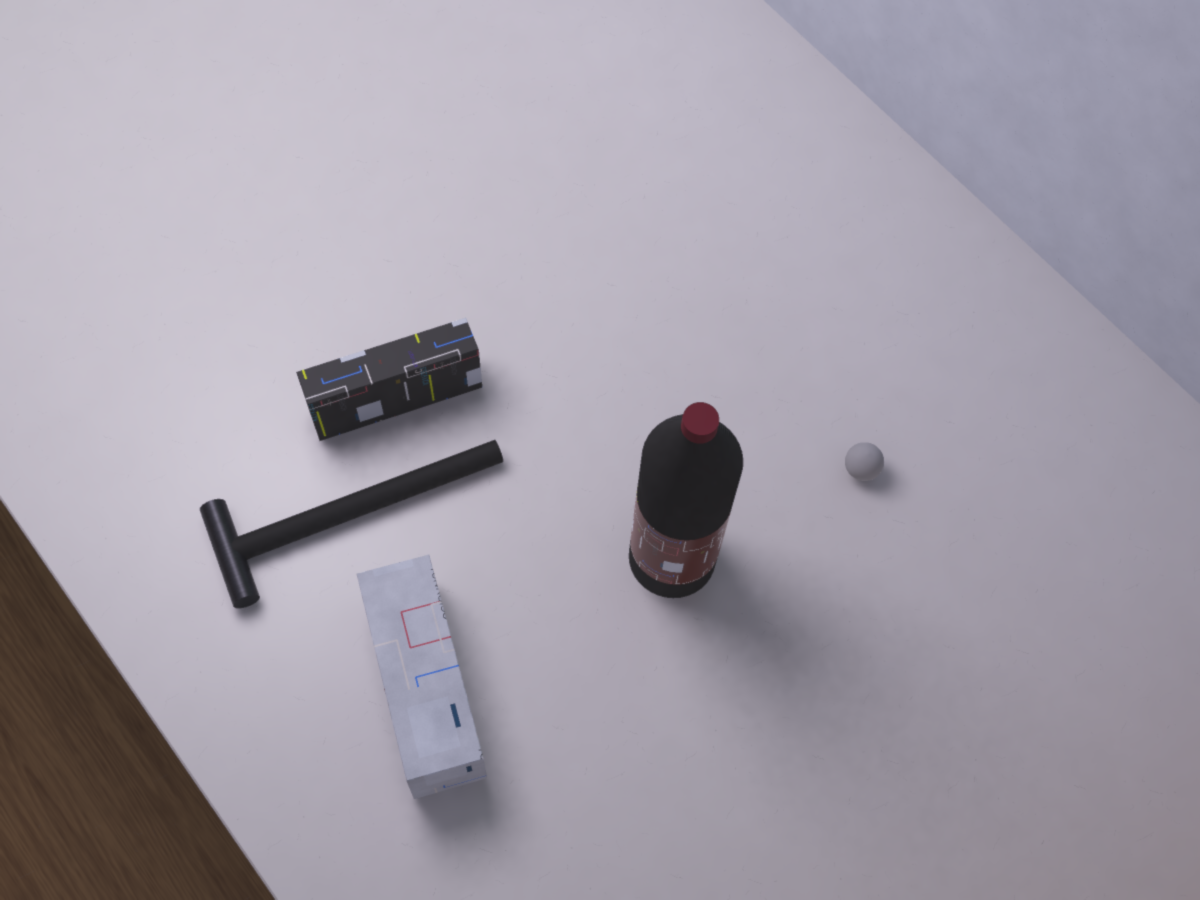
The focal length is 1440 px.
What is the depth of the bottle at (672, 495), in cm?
126.2
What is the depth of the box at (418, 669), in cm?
132.2
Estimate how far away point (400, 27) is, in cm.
173.0
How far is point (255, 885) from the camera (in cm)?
212.6
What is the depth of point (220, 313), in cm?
155.4
